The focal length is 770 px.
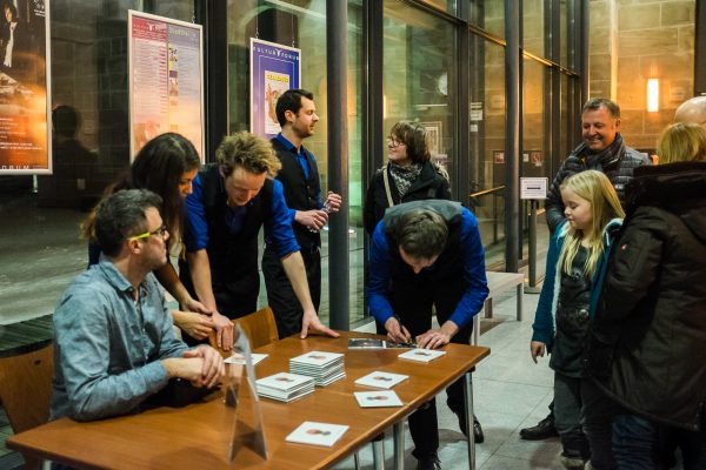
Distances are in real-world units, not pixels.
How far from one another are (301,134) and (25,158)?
147 cm

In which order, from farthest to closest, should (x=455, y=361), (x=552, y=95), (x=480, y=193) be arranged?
(x=552, y=95) → (x=480, y=193) → (x=455, y=361)

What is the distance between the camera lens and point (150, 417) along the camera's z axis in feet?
7.53

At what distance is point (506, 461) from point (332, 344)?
1.27 meters

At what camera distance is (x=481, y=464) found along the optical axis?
3826mm

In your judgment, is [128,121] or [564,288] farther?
[128,121]

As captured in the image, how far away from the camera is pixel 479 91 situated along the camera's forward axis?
9133 mm

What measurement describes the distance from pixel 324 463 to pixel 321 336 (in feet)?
4.77

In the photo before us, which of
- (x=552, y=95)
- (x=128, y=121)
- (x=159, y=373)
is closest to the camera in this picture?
(x=159, y=373)

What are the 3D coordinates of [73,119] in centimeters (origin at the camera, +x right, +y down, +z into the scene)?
(-141, -59, 388)

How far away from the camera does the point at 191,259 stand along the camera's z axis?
335cm

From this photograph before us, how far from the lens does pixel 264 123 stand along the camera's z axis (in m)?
5.18

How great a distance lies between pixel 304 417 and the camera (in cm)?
232

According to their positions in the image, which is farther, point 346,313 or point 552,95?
point 552,95

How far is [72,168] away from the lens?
3910 mm

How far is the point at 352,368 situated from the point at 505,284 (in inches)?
162

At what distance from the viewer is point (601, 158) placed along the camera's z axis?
445cm

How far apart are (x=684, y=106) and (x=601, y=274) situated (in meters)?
1.77

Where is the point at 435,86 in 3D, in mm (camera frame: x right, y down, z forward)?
(896, -1608, 8305)

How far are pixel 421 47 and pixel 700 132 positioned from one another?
515 cm

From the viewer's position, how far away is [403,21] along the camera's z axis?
743 cm

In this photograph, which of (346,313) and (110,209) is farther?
(346,313)

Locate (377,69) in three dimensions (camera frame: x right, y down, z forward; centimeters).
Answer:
(21, -145, 676)
